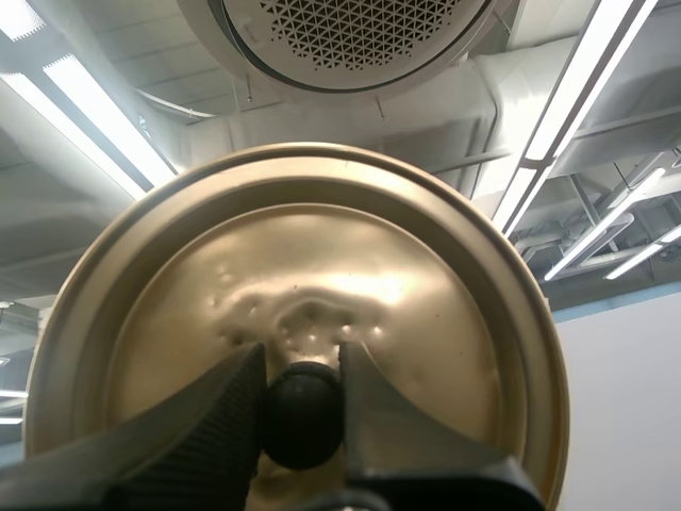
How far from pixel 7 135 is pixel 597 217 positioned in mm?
4285

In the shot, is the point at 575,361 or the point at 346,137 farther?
the point at 346,137

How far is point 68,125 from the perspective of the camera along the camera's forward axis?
1.421 m

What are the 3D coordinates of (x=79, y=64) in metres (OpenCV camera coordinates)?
(-0.816, -0.577, 1.243)

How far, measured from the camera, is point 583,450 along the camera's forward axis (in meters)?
0.514

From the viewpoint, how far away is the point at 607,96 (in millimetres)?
2022

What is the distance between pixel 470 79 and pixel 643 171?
2.099 metres

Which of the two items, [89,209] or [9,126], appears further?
[89,209]

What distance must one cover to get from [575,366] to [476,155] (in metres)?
1.958

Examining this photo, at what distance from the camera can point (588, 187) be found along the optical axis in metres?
3.834

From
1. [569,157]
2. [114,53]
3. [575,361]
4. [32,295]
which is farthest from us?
[32,295]

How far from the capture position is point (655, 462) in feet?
1.665

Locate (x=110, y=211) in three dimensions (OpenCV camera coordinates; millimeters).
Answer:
(-1326, -240, 2289)

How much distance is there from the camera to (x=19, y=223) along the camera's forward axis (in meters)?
2.226

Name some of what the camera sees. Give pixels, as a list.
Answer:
- lid (319, 256)

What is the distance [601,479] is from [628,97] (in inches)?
86.37

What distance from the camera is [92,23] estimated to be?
182.8 centimetres

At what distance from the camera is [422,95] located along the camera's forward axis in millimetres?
2027
